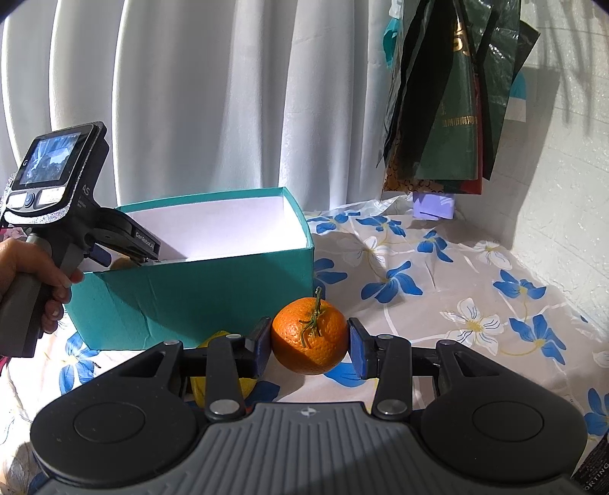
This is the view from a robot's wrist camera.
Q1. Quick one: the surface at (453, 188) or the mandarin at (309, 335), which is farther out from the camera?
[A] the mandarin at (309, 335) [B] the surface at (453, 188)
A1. B

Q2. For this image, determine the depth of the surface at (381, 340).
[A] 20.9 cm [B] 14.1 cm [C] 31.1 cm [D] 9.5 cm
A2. D

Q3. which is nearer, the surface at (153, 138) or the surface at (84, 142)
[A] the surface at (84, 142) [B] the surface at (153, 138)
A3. A

